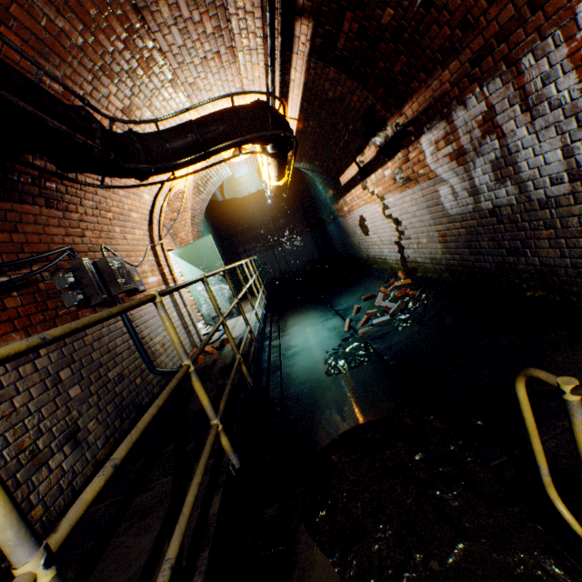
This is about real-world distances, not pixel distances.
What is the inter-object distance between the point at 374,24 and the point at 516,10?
147 centimetres

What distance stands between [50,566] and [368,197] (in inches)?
263

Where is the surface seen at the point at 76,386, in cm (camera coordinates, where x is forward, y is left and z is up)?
(275, 203, -90)

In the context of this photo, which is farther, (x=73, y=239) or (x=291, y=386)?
(x=291, y=386)

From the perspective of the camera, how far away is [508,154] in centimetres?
270

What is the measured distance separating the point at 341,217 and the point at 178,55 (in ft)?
21.5

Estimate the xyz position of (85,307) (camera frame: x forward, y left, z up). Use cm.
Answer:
(325, 229, -19)

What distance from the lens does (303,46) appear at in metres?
3.82

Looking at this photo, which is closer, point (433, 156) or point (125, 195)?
point (433, 156)

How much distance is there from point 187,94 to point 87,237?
250cm

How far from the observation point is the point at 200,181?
7555 millimetres

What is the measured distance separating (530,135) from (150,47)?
13.1 feet

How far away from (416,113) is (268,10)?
79.1 inches

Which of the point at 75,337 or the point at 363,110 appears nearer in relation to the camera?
the point at 75,337

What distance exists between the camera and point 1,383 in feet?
6.96

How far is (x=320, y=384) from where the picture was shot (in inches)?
180

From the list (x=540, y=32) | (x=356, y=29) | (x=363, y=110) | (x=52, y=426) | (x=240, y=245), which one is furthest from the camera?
(x=240, y=245)

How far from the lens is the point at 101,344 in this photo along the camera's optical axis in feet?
10.8

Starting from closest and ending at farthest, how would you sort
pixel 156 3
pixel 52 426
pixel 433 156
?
pixel 52 426 → pixel 156 3 → pixel 433 156

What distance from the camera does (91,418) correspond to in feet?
9.09

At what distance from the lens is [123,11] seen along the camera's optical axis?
278cm

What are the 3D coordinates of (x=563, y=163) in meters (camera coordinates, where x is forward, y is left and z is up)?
(2.28, -2.13, 1.00)

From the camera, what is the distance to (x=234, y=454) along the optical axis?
204cm
